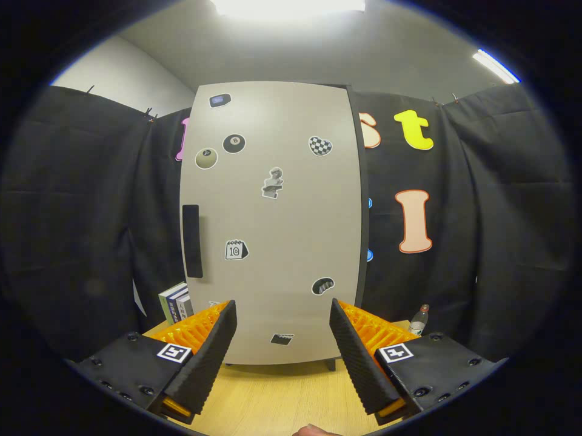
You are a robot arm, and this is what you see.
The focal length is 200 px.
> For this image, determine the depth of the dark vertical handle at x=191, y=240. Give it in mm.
311
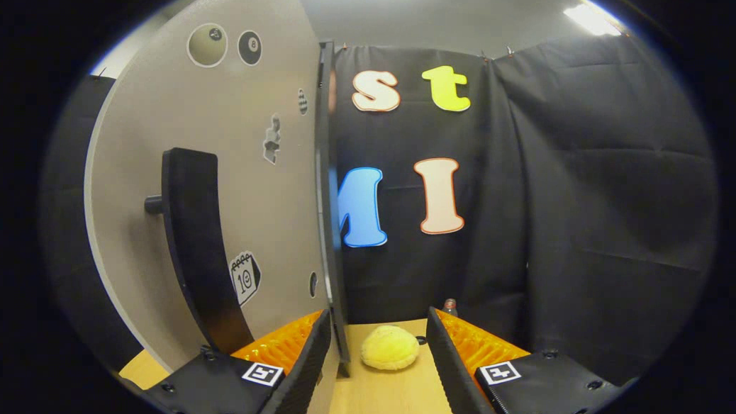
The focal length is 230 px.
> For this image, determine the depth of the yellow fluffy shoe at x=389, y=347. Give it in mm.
483
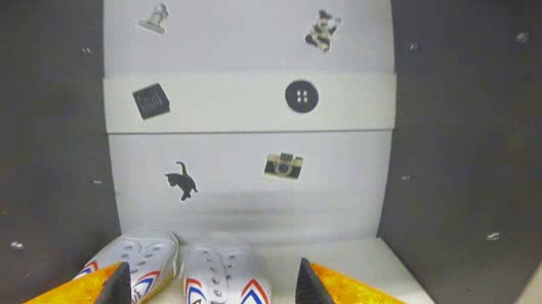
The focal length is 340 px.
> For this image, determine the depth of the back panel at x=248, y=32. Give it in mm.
353
